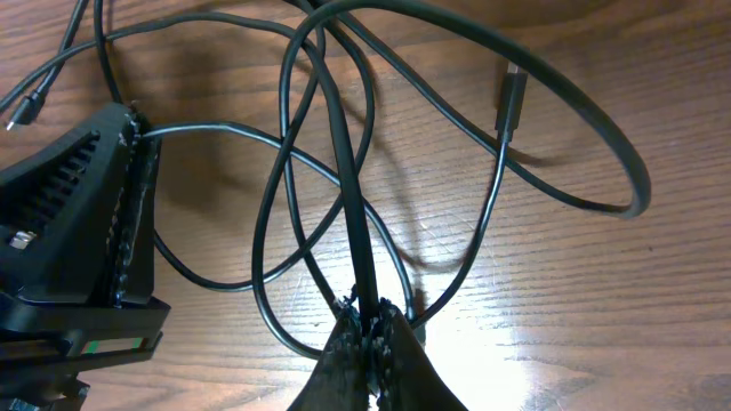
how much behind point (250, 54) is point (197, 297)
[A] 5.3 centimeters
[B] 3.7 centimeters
[B]
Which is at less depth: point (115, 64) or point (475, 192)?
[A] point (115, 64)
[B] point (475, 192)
[B]
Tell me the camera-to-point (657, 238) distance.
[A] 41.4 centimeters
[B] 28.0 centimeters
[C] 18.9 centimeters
[C]
